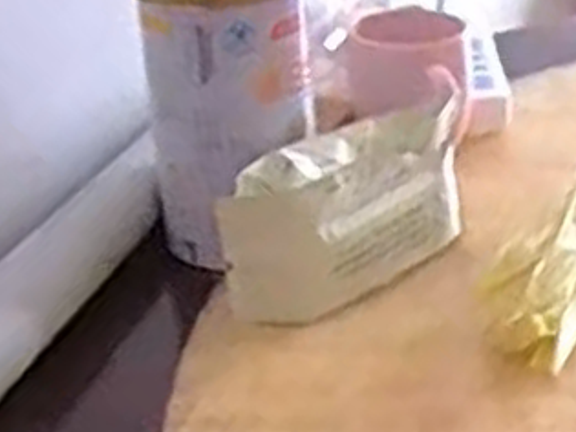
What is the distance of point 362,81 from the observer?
0.854 m

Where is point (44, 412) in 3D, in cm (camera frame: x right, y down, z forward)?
(-12.9, 10.5, 67.9)

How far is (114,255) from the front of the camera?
0.737m

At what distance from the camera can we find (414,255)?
744mm

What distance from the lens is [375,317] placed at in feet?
2.304

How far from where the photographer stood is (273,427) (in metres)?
0.613

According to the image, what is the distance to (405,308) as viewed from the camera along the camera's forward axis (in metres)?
0.715

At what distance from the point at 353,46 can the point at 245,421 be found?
0.330 metres

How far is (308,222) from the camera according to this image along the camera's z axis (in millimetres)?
686

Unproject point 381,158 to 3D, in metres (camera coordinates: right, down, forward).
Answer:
(0.054, -0.033, 0.726)

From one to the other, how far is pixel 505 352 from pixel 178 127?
0.774ft

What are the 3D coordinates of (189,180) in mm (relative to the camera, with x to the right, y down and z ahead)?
(-58, -21, 742)

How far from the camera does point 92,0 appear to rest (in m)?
1.012

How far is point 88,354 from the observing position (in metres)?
0.719

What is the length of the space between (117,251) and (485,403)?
0.240 m

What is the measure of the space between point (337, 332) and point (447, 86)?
0.195 meters

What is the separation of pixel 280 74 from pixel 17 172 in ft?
1.134
